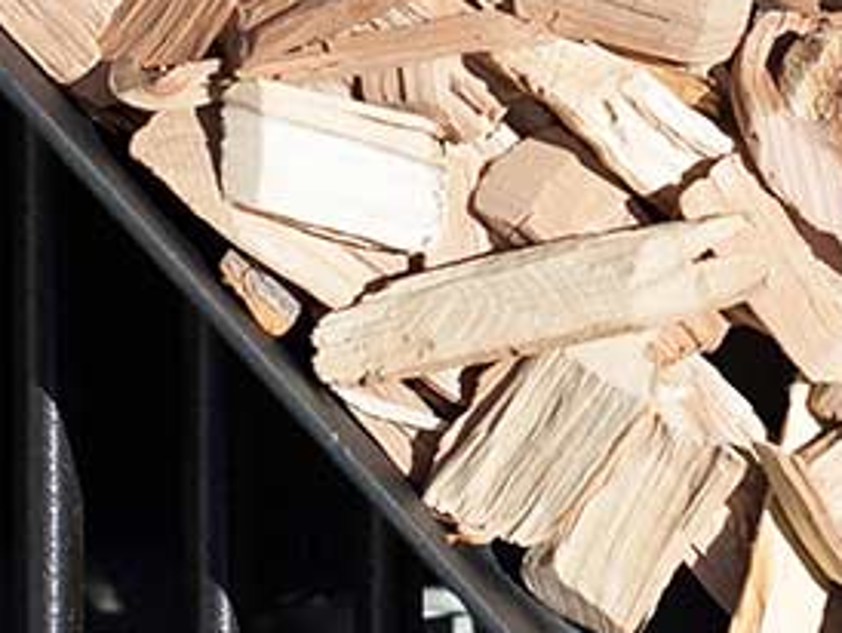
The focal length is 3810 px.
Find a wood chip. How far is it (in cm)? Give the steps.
Pixel: (536, 302)
Edge pixels: (314, 348), (751, 262)
Size in the image = sqrt((751 - 314)^2 + (348 - 262)^2) = 445 px
True size: about 5.5 cm
Distance from the camera = focal length * true size / size in the image = 3810 * 5.5 / 445 = 47.1 cm
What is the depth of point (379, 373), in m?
0.47
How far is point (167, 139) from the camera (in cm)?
46.7
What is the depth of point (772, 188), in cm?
47.6
